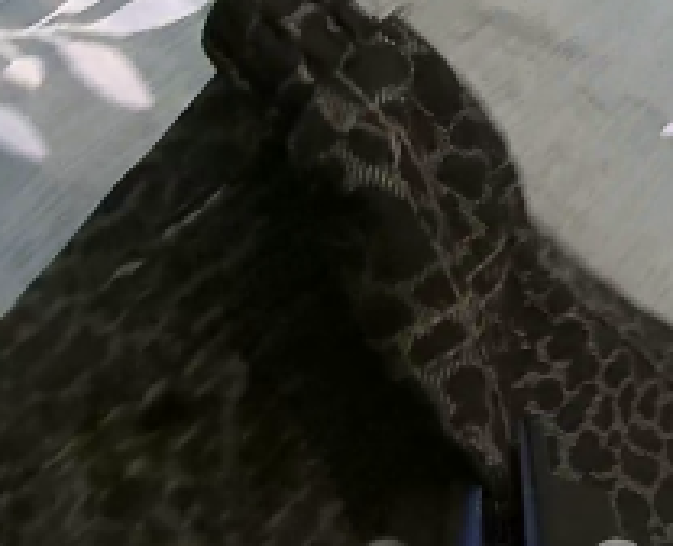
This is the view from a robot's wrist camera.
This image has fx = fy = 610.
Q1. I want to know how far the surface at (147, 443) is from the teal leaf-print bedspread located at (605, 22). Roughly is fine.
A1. 243 millimeters

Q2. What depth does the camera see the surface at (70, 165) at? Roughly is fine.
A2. 203 millimeters

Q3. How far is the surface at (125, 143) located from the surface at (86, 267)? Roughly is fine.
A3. 51 millimeters

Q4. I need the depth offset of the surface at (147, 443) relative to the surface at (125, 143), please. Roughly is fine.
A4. -38 millimeters

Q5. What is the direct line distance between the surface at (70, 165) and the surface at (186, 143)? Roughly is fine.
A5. 46 millimeters

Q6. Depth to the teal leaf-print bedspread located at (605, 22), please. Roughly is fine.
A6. 232 millimeters

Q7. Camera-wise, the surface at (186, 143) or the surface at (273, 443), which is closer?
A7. The surface at (273, 443)

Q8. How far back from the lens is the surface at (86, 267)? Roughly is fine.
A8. 181 millimeters

